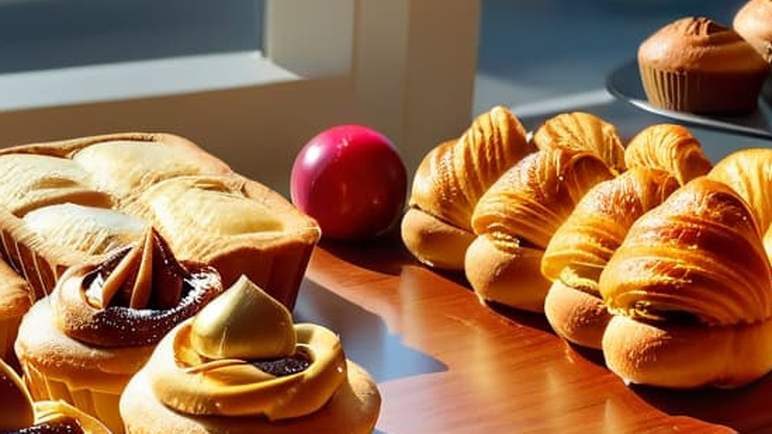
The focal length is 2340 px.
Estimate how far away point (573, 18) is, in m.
1.285
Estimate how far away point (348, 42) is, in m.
1.051
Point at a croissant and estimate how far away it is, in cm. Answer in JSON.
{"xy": [693, 294], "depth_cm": 76.1}
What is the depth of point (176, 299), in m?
0.757
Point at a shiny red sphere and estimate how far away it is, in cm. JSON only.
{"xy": [350, 181], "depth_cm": 90.9}
